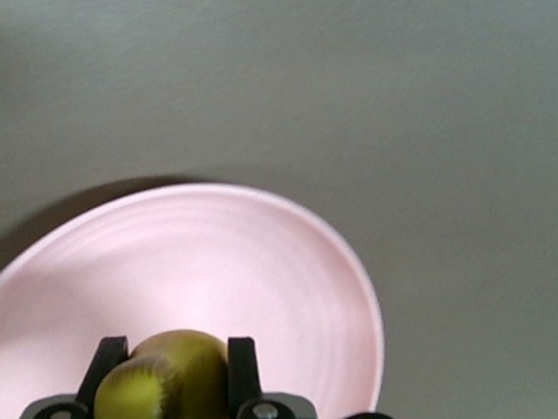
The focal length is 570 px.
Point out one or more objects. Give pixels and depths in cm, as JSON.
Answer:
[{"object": "smooth yellow banana", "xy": [158, 394], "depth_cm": 12.0}]

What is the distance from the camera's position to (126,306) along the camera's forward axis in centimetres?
23.5

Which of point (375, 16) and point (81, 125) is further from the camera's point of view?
point (375, 16)

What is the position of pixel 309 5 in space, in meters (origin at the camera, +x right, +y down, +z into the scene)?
(0.013, -0.089, 0.244)

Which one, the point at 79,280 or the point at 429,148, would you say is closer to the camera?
the point at 79,280

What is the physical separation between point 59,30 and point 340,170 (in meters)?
0.142

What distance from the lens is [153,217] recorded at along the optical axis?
0.735ft

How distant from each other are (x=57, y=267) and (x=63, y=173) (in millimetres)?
36

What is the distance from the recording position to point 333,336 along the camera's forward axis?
11.12 inches

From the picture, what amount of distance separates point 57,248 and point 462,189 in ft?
0.693

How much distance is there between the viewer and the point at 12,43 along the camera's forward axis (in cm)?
19.3

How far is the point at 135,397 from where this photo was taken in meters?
0.119

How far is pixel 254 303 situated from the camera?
0.264 m

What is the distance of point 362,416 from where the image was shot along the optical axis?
0.120m

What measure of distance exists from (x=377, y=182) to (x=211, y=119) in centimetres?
9.5

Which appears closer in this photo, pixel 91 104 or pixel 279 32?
pixel 91 104

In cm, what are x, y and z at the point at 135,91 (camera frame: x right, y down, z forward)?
(-5.7, -4.7, 21.9)

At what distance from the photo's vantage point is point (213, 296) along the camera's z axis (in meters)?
0.253
